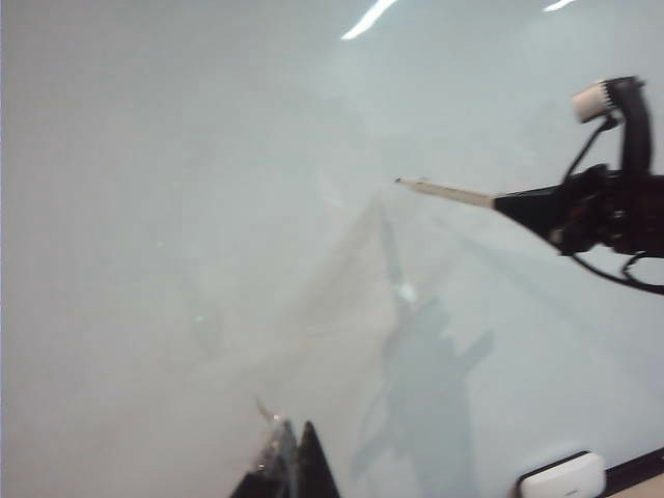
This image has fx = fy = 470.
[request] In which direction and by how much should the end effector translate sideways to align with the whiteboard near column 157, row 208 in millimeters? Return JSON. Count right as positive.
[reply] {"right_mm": -182}
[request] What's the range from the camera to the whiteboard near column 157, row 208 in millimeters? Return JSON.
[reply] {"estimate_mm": 481}
